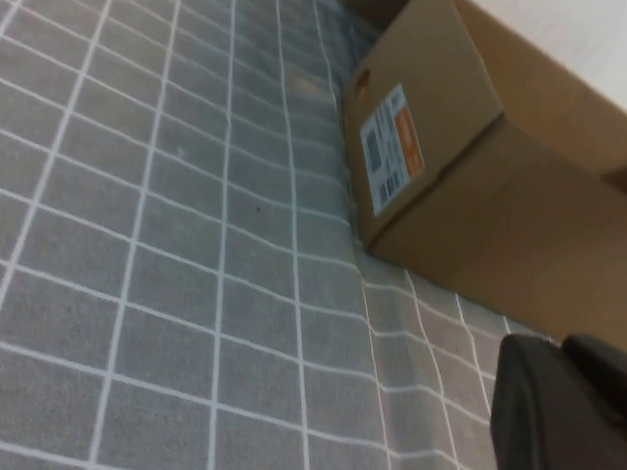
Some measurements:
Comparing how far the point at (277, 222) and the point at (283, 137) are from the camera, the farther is the point at (283, 137).
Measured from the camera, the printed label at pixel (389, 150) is 46 cm away.
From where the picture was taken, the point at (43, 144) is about 33 cm away.
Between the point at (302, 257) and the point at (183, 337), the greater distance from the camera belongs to the point at (302, 257).
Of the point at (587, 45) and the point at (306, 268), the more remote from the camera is the point at (587, 45).
